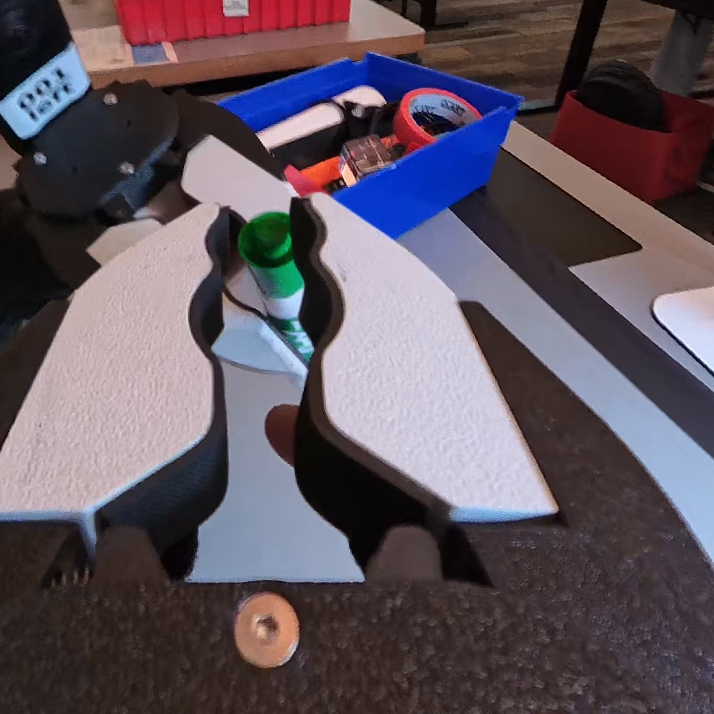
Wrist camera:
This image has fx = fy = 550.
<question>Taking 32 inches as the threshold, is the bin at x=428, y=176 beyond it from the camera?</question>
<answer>no</answer>
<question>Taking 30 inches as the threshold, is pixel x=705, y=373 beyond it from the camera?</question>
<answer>no</answer>
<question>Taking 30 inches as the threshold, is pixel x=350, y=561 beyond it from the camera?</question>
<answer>no</answer>
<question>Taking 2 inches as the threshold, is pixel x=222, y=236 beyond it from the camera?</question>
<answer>yes</answer>
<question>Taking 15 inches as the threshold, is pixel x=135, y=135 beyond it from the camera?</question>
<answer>no</answer>
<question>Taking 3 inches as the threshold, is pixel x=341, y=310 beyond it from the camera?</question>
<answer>yes</answer>
